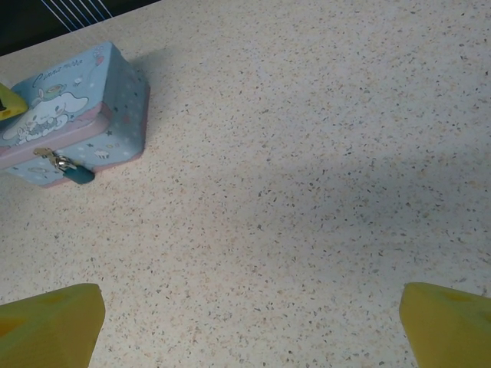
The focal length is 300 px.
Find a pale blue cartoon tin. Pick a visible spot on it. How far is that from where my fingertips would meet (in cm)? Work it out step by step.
Where the fingertips would meet: at (251, 298), depth ≈ 9.3 cm
Pale blue cartoon tin: at (87, 103), depth ≈ 31.8 cm
Forward = object depth − fingertip depth = 31.8 − 9.3 = 22.5 cm
Right of the fingertips ≈ -17.1 cm
Down from the fingertips ≈ -12.4 cm
Distance = √(forward² + right² + down²) = √(22.5² + (-17.1)² + (-12.4)²) = 30.9 cm
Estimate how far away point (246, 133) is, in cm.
31.6
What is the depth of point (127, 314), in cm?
27.5
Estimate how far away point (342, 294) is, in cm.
21.9
